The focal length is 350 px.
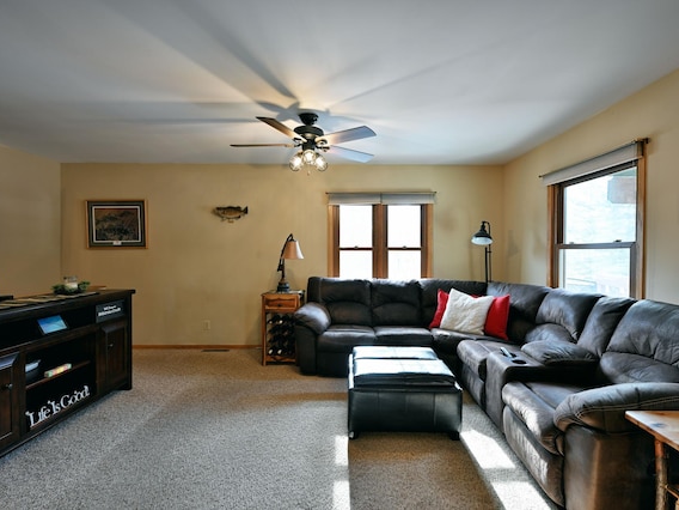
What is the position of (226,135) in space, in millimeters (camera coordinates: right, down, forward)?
(-1156, -1224, 3627)

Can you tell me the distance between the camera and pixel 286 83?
2446 millimetres

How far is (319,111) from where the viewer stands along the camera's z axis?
2933mm

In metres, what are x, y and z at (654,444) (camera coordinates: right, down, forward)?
(1.37, 0.82, 1.45)

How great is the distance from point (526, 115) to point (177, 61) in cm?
276

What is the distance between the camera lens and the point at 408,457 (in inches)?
88.4

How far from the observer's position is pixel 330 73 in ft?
7.57

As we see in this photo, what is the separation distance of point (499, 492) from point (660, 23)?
2.64 meters

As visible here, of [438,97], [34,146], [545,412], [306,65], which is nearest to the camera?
[545,412]

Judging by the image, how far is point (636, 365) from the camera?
1.96 meters

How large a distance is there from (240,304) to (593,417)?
4149 millimetres

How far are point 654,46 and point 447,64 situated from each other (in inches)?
45.2

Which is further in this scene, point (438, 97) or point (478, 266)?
point (478, 266)

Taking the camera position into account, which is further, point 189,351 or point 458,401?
point 189,351

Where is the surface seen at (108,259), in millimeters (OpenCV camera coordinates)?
(-3143, 57, 4874)

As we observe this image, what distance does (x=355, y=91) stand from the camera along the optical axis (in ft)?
8.40

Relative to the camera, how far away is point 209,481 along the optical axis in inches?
81.2

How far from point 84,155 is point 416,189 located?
4249 millimetres

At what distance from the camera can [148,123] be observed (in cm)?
332

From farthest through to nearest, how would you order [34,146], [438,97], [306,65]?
1. [34,146]
2. [438,97]
3. [306,65]

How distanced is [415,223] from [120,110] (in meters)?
3.52

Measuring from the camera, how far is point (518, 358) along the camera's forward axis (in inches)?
97.4

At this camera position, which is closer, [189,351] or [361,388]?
[361,388]
